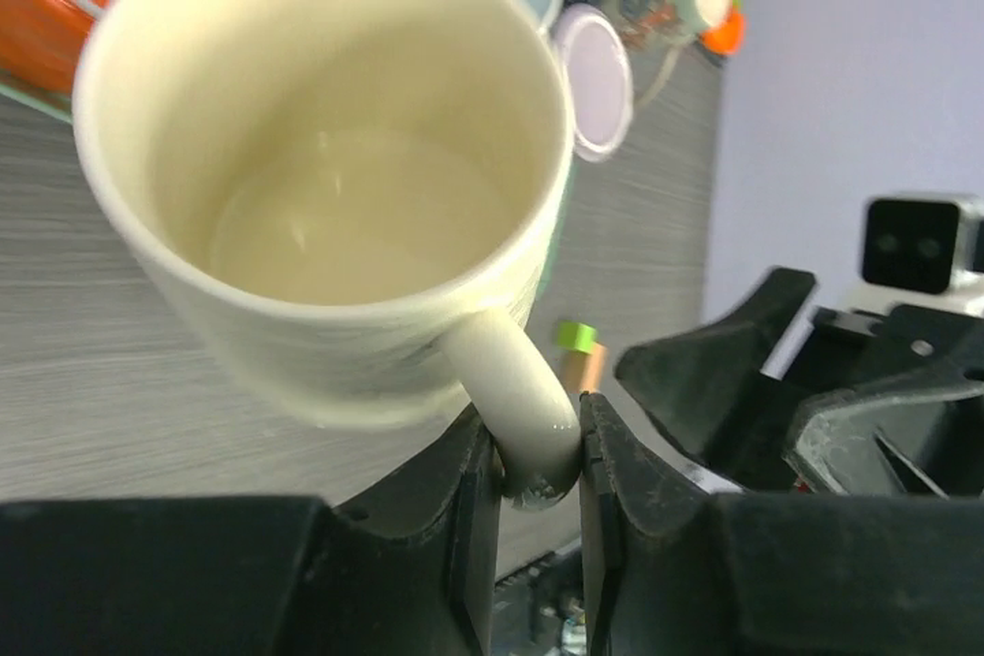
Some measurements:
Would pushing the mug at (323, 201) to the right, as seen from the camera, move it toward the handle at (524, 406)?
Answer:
yes
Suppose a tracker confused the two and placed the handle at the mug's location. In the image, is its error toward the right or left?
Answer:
left
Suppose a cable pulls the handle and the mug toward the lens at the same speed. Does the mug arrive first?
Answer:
no
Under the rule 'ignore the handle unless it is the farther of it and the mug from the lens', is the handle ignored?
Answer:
yes
